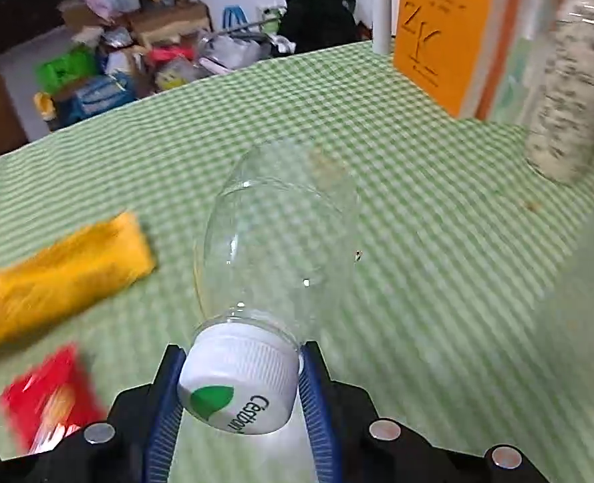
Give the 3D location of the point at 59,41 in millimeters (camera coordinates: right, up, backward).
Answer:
(-2154, 1906, -3044)

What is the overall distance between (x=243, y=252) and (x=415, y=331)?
155 millimetres

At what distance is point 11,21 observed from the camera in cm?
294.1

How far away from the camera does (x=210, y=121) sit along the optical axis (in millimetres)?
422

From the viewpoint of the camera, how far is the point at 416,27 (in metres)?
0.43

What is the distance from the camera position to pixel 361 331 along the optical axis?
0.829 feet

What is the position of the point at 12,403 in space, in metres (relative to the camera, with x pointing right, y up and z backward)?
(-0.171, -0.100, -0.192)

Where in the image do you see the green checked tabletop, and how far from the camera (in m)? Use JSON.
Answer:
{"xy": [413, 222], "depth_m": 0.312}

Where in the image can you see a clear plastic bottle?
(280, 234)

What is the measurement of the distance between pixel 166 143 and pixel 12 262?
0.633 feet

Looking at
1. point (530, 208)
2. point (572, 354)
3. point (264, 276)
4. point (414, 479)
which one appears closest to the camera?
point (414, 479)

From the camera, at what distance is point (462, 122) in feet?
1.34

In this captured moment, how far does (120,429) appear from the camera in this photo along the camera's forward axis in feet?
0.25

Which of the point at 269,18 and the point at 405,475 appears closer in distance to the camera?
the point at 405,475

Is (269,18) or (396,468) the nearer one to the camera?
(396,468)

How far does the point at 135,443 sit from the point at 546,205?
14.37 inches

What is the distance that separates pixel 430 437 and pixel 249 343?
0.16 m

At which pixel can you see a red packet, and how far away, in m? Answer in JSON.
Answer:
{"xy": [48, 397], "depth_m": 0.200}

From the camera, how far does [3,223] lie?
13.18 inches

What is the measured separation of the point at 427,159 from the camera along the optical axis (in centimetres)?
36.3
